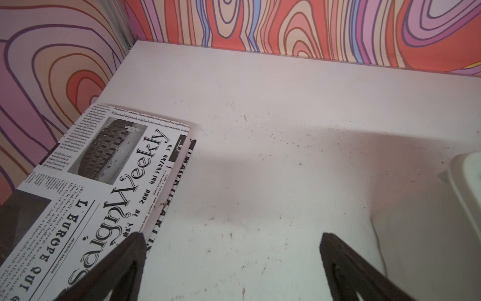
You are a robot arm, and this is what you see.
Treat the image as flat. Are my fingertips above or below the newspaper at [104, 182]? In the image, the fingertips are below the newspaper at [104, 182].
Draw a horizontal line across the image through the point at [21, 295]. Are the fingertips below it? No.
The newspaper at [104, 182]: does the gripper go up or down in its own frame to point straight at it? Shift down.
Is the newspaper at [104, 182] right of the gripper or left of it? Left!
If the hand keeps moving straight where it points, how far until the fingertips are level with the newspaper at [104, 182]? I'd say 4.6 in.
